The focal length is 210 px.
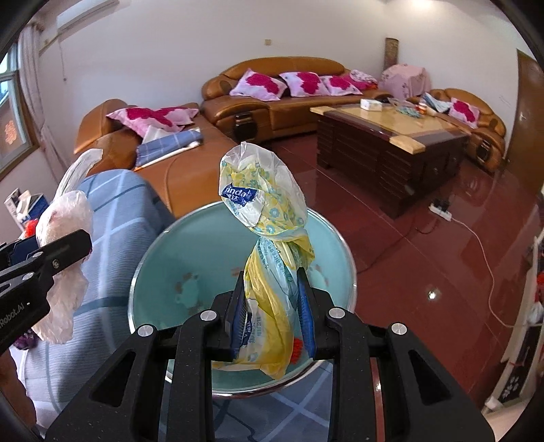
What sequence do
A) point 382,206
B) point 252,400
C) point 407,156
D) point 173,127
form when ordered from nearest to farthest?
point 252,400 → point 407,156 → point 382,206 → point 173,127

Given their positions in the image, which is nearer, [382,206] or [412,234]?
[412,234]

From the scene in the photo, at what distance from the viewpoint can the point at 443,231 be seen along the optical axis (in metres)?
0.90

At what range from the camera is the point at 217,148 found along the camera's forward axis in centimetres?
94.1

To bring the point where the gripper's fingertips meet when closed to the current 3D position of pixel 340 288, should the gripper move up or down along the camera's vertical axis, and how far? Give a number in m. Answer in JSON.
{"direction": "down", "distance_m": 0.026}

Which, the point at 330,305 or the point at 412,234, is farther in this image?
the point at 412,234

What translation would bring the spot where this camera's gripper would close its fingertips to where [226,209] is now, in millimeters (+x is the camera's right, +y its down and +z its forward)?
(-55, -54, 134)

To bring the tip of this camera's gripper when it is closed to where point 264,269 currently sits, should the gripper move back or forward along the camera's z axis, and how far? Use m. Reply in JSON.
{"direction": "back", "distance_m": 0.026}

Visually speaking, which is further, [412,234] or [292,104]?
[292,104]

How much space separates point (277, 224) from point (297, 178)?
135.2 cm

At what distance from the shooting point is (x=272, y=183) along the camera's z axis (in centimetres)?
11.7

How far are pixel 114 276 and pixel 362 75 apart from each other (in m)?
3.04

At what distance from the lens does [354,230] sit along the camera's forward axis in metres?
1.01

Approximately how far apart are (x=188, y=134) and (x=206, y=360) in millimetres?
1150

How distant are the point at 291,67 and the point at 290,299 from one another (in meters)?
2.70

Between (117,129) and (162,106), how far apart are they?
1199 millimetres

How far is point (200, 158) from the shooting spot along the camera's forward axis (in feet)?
2.88

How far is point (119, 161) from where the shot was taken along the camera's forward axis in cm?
91.8

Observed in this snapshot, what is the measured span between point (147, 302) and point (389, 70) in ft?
13.49

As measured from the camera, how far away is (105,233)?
0.22 metres

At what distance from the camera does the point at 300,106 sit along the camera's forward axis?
1.71 m

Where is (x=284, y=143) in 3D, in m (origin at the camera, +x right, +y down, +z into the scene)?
(0.144, -0.737, 1.847)

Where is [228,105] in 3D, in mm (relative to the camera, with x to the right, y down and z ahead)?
(-337, -990, 1544)

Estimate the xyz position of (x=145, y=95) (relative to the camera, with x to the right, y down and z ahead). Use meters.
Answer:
(-1.423, -1.471, 1.764)

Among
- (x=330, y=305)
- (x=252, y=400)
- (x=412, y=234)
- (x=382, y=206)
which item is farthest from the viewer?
(x=382, y=206)

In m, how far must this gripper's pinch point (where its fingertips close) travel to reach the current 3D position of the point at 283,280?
0.03

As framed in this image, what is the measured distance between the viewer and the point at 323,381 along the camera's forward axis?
264 mm
